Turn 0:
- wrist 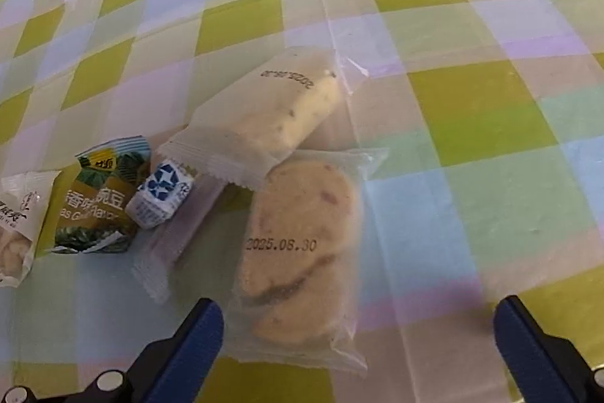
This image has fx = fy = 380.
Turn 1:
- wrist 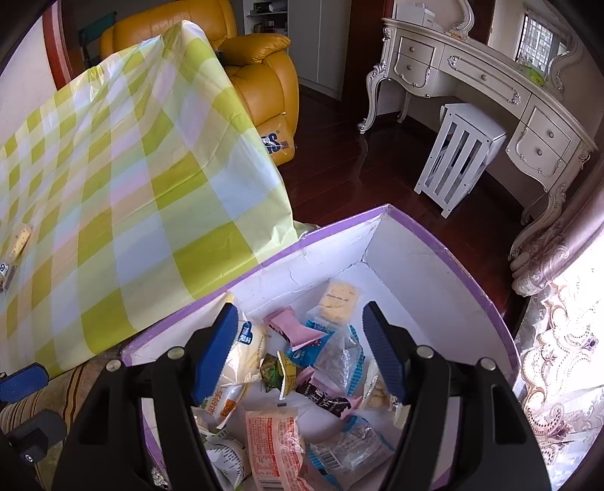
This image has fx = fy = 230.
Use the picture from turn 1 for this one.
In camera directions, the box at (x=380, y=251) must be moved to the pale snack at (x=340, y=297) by 5.2 cm to the left, 5.3 cm down and 1.3 cm back.
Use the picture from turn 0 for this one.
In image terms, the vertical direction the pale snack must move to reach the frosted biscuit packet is up.
